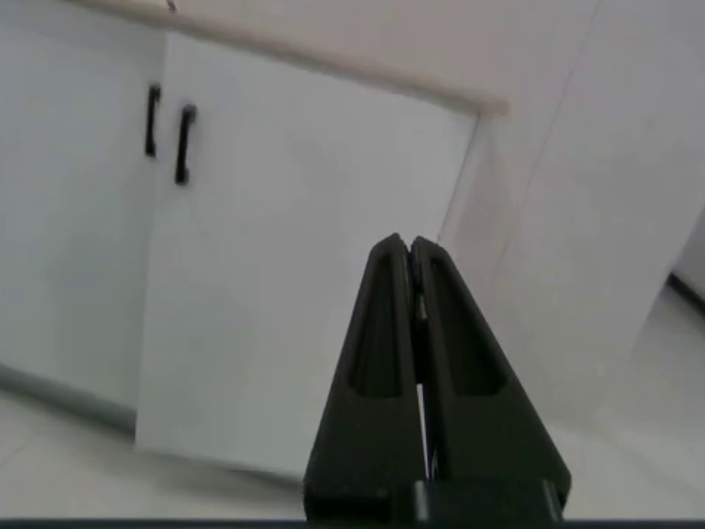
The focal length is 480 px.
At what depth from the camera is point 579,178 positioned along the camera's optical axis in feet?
3.734

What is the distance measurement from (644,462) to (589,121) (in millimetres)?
837

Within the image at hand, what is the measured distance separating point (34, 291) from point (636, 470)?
1336 mm

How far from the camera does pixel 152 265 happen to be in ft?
2.539

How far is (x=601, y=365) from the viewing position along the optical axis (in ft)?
4.285

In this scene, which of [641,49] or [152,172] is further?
[641,49]

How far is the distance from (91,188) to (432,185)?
0.526m

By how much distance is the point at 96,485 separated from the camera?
814 millimetres

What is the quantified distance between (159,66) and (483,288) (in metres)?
0.952

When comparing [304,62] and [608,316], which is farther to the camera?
[608,316]

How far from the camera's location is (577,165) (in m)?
1.128

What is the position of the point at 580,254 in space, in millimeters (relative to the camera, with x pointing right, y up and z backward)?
(592, 24, -1206)

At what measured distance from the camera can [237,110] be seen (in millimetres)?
644

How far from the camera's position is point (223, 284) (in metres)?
0.739

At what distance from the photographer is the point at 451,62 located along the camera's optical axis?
1107 mm

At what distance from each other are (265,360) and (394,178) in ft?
1.167

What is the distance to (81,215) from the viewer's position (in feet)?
2.553

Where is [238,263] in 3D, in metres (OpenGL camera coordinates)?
(-0.168, 0.001, -0.719)

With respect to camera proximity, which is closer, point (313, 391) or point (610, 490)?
point (313, 391)

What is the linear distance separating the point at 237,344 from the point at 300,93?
396 mm

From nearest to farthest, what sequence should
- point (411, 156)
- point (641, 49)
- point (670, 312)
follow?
point (411, 156), point (641, 49), point (670, 312)

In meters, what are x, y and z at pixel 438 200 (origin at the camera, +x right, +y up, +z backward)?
(0.113, 0.083, -0.620)

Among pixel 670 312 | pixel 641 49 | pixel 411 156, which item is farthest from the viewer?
pixel 670 312
